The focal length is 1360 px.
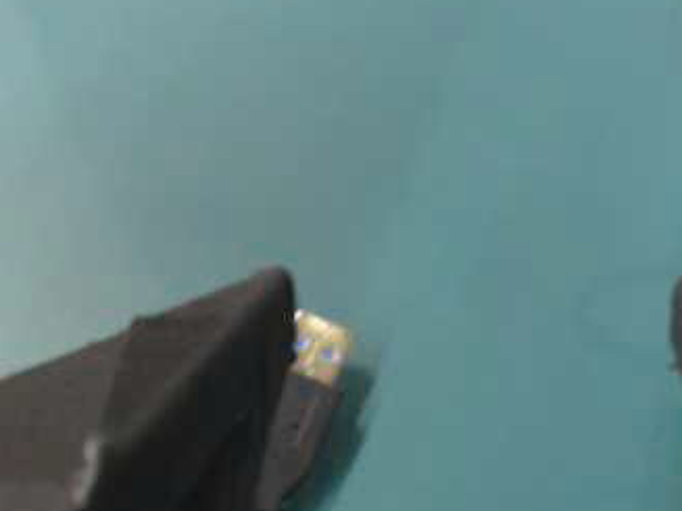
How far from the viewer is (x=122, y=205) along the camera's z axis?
0.294m

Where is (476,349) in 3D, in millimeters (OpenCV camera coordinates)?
(27, 18, 266)

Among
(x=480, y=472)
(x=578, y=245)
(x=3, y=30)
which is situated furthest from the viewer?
(x=3, y=30)

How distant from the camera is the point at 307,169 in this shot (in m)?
0.298

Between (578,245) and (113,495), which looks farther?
(578,245)

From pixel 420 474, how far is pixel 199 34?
13.0 centimetres

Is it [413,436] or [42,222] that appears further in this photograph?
[42,222]

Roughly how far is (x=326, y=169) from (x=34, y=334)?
0.071 metres

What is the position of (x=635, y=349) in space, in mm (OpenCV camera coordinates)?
(58, 19, 264)

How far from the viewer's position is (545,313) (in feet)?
0.887

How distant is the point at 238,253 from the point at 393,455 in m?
0.058

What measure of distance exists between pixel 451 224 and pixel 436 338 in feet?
0.098

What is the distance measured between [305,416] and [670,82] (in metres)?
0.124

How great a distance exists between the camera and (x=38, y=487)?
0.081 meters

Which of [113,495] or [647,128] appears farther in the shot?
[647,128]

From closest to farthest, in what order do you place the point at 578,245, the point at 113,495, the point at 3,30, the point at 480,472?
the point at 113,495 → the point at 480,472 → the point at 578,245 → the point at 3,30

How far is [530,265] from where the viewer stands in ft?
0.913

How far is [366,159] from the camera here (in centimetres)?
29.9

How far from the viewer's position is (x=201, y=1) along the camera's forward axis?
334 millimetres

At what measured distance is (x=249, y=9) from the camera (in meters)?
0.331

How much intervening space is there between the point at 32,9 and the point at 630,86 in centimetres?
14.4

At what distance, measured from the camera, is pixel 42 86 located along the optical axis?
12.49 inches

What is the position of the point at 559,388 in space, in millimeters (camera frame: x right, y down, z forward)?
(42, 26, 259)
